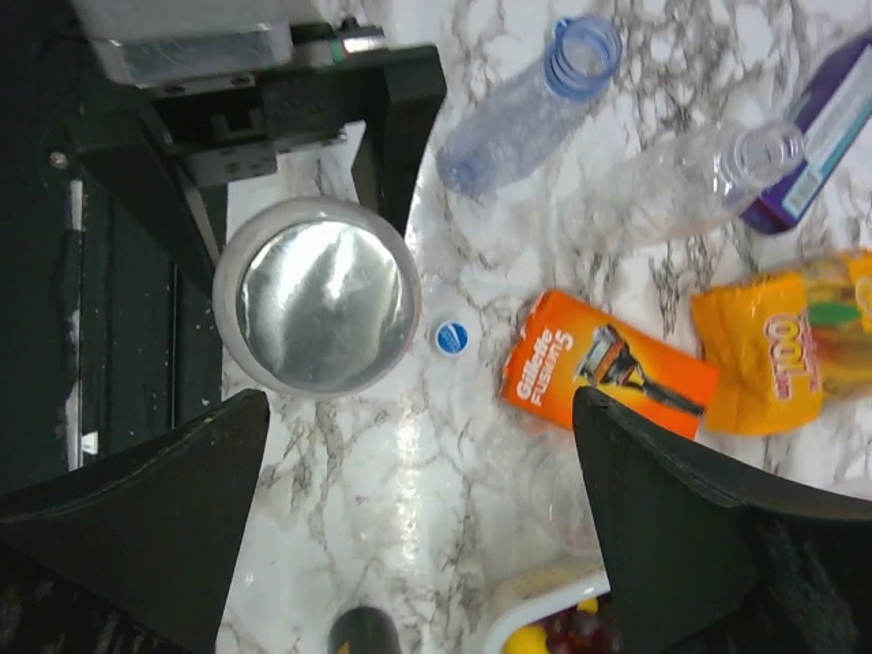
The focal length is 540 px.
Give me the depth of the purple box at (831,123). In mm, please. About 463 millimeters.
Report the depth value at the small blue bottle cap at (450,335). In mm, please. About 426 millimeters.
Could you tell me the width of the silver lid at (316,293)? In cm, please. About 6.7 centimeters.
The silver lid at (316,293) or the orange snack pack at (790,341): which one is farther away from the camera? The orange snack pack.
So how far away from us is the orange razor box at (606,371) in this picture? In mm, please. About 448 millimeters.
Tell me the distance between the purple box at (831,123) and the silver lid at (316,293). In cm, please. About 51.6 centimeters.
